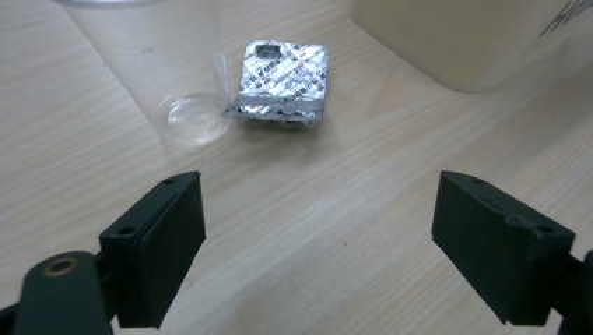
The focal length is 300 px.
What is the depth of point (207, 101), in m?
0.163
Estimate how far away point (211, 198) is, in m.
0.166
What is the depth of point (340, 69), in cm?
22.6
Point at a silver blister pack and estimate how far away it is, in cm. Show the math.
Pixel: (280, 97)
Opposite edges: (242, 78), (325, 86)
Apparent size = sqrt((325 - 242)^2 + (86 - 78)^2) = 83 px
True size: about 5.6 cm
Depth = focal length * true size / apparent size = 300 * 5.6 / 83 = 20.2 cm
